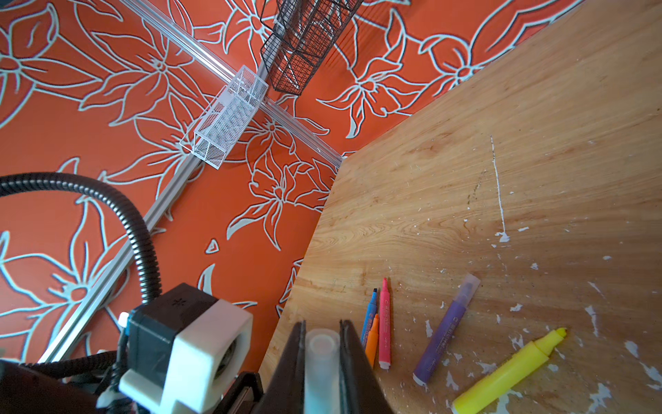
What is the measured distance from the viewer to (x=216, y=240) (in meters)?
0.674

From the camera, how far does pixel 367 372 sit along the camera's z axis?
67mm

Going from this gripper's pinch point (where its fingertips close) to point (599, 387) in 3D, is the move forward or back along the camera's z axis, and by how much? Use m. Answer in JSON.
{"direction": "forward", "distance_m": 0.077}

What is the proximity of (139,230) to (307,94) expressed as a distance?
2.291ft

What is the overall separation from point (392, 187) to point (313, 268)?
302 mm

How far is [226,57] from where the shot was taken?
2.432 feet

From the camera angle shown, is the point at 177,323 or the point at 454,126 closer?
the point at 177,323

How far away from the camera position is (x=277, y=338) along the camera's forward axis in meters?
0.618

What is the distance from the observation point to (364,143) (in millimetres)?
824

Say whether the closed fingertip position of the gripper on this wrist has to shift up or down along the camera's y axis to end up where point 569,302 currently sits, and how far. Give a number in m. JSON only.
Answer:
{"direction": "down", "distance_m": 0.034}

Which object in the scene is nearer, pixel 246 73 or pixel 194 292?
pixel 194 292

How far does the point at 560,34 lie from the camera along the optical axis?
0.353 meters

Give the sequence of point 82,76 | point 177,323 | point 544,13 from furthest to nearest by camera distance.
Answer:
point 82,76 > point 544,13 > point 177,323

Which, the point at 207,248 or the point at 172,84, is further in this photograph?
the point at 172,84

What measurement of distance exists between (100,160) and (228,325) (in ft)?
2.342

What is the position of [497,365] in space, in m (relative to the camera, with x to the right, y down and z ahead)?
(0.169, 0.150, 0.225)

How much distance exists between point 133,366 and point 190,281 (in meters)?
0.597

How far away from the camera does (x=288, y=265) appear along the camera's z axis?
76.3cm

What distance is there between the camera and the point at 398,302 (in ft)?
1.172

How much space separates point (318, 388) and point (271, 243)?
2.278ft

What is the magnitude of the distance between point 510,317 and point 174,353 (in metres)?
0.292

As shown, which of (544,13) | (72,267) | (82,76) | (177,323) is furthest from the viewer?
(82,76)

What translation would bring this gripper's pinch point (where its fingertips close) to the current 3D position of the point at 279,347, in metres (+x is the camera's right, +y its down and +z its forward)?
(-0.111, 0.299, 0.493)

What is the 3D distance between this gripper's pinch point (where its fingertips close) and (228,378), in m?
0.057

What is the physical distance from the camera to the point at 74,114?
574 mm

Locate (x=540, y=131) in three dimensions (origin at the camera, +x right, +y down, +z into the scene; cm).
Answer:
(28.6, -8.4, 30.5)

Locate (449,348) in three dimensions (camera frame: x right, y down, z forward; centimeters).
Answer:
(14.6, 16.0, 26.7)
